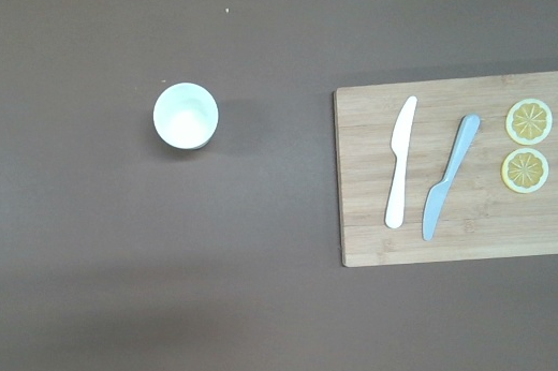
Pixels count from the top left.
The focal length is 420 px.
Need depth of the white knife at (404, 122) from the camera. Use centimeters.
54.0 cm.
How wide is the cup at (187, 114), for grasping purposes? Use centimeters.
8.0 cm.
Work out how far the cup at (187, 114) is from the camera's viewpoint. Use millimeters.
554 mm.
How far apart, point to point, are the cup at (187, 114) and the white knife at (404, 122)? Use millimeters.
285 mm.
